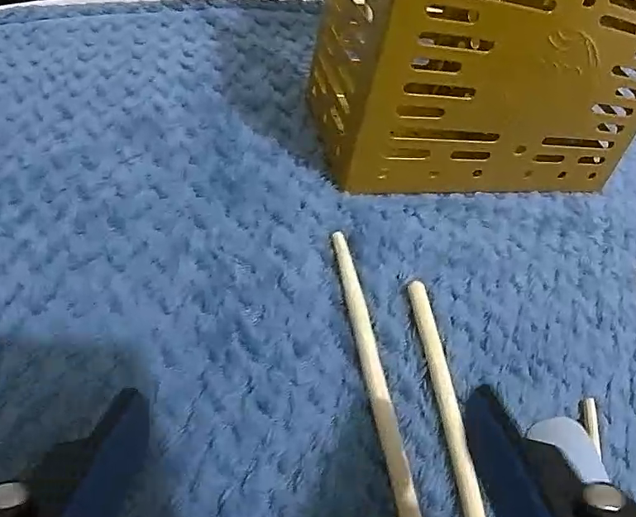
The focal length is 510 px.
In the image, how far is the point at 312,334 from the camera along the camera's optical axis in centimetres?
16.6

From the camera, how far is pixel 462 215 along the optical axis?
21.3cm

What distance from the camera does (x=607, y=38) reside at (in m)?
0.166

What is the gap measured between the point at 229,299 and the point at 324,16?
0.132 m

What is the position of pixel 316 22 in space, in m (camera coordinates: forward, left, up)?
(0.301, 0.000, 0.150)

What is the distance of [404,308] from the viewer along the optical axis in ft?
0.585

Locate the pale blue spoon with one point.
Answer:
(567, 443)

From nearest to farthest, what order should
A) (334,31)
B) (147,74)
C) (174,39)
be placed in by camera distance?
(334,31) → (147,74) → (174,39)

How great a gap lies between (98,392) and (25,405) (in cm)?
2.5

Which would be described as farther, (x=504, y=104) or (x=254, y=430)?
(x=504, y=104)

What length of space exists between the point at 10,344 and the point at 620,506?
0.558ft

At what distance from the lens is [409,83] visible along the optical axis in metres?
0.171

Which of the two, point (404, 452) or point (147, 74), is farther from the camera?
point (147, 74)

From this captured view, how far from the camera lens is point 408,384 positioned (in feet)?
0.526

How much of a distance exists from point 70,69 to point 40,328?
0.158 metres

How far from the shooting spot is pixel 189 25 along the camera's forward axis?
0.280 meters

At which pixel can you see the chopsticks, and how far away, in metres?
[415, 515], 0.131 metres

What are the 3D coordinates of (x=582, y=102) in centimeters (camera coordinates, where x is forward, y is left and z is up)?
(19.2, -11.4, 6.7)

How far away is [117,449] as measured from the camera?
0.296 ft
